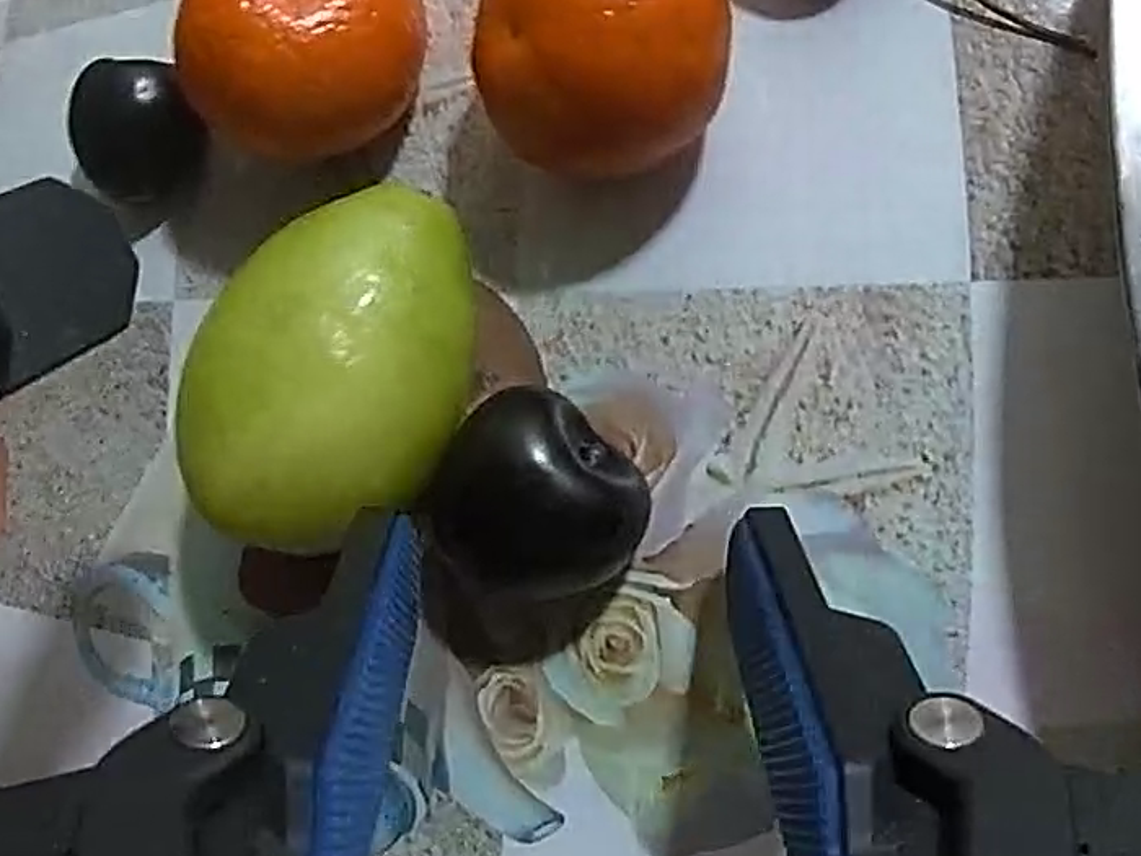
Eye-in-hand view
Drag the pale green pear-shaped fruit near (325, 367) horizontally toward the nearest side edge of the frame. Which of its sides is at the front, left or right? Left
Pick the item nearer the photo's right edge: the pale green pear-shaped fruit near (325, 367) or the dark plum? The dark plum
